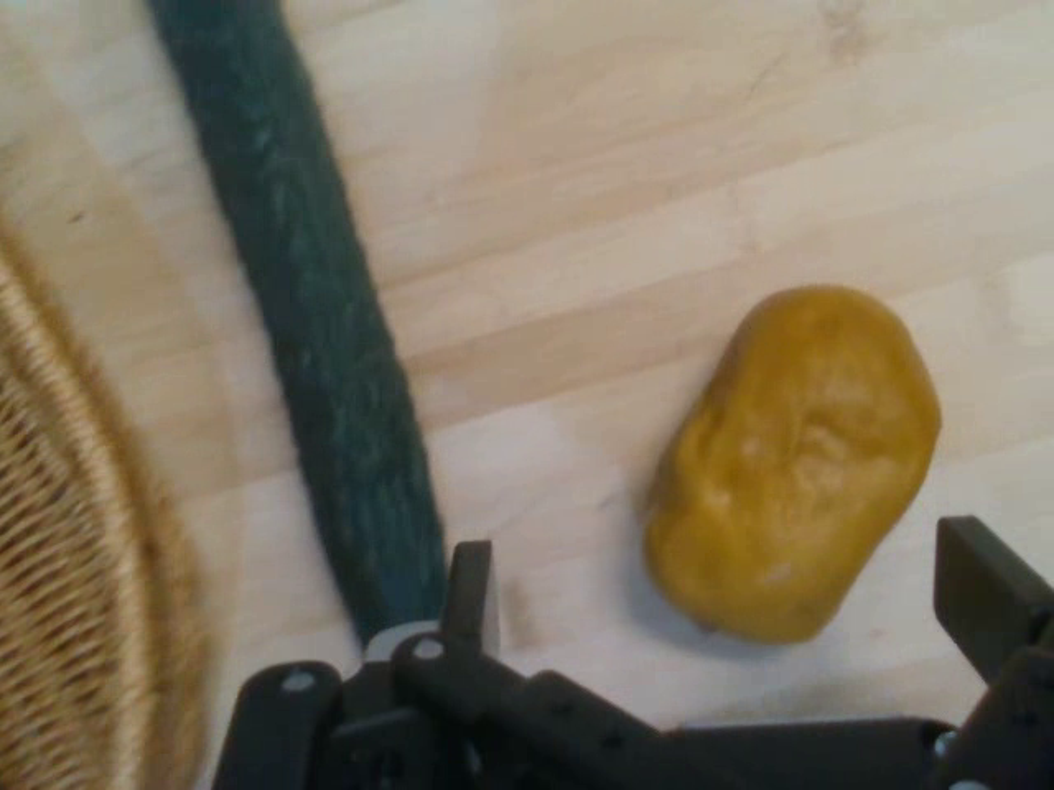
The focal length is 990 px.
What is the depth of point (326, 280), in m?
0.284
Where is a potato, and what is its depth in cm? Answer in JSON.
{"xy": [799, 456], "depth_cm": 24.3}
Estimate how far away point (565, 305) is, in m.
0.292
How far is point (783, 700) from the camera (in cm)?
27.2
